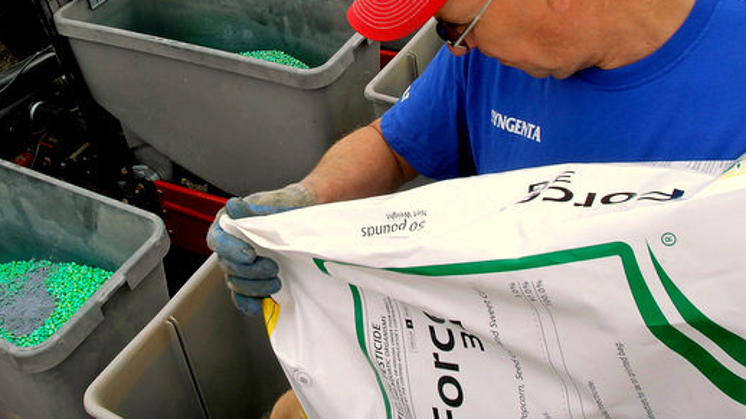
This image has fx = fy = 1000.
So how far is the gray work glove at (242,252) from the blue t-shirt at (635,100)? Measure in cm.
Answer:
41.6 cm
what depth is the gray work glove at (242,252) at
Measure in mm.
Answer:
1002 mm
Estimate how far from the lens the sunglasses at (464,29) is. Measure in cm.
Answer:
98.2 cm
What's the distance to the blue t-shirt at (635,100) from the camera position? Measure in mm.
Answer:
974 mm
